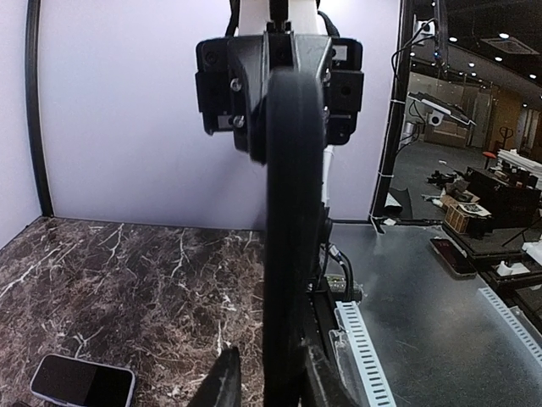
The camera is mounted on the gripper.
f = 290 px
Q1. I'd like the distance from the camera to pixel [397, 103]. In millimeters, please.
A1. Estimated at 667mm.

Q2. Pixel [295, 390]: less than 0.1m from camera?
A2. yes

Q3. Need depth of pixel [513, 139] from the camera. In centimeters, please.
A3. Close to 421.8cm.

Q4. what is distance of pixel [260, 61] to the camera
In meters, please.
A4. 0.123m or so.

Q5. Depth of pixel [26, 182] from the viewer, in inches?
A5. It's roughly 25.9in from the lens.

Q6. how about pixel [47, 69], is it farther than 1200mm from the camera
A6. no

